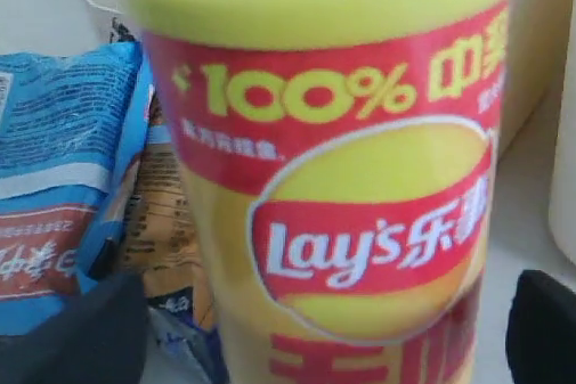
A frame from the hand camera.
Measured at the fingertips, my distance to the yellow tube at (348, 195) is 39mm.
